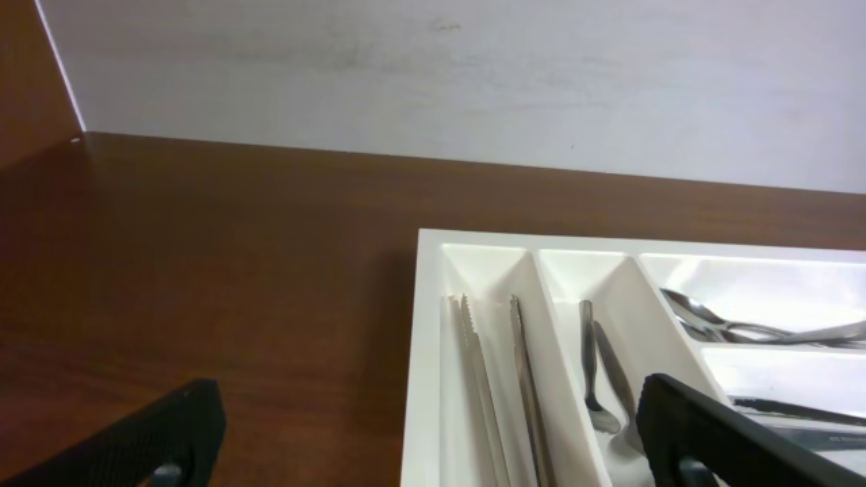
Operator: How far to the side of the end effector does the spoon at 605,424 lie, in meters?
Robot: right: 0.105
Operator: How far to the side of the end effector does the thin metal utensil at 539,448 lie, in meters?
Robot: right: 0.062
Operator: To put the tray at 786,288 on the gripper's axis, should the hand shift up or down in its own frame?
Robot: down
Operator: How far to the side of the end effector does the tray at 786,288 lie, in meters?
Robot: right: 0.296
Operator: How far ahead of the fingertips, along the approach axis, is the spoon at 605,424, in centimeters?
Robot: 12.0
